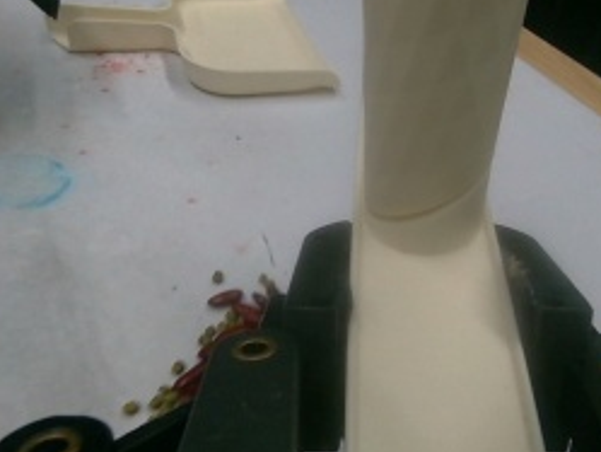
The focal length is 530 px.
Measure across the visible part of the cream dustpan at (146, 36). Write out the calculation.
True span ≈ 18.2 cm
Endpoints: (51, 36), (305, 36)
Span in pixels = 305 - 51 = 254 px
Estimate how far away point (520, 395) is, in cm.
7.5
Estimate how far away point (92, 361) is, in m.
0.197
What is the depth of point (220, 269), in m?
0.238
